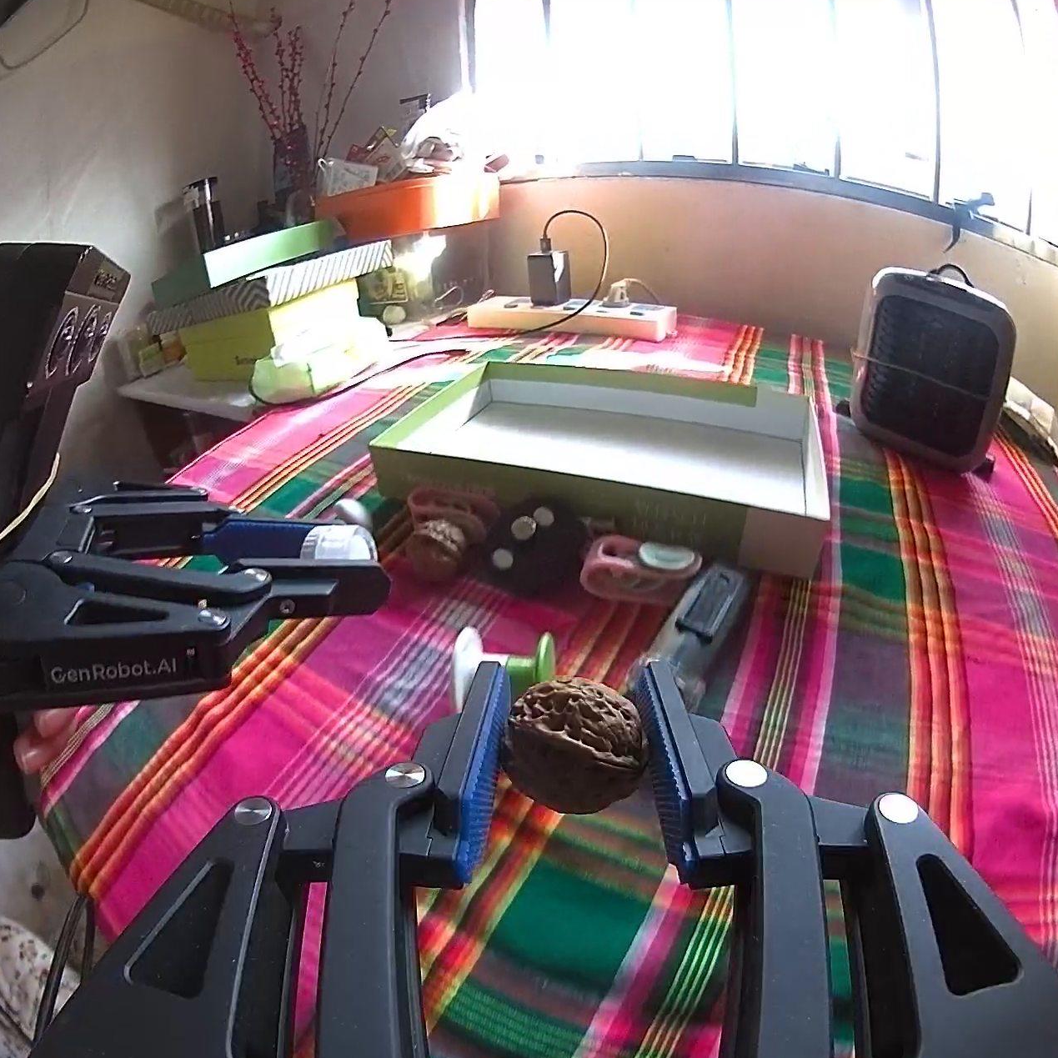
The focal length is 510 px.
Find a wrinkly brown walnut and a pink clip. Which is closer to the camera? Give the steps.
Wrinkly brown walnut: pixel (574, 743), depth ≈ 9.6 cm
Pink clip: pixel (615, 569), depth ≈ 21.0 cm
Compare the depths: 9.6 < 21.0
Answer: wrinkly brown walnut
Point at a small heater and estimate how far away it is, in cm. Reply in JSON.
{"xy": [935, 351], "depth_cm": 25.6}
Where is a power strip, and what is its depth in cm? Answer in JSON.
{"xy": [509, 313], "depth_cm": 57.0}
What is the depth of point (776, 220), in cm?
52.9
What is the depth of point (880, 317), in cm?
27.7
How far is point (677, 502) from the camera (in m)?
0.222
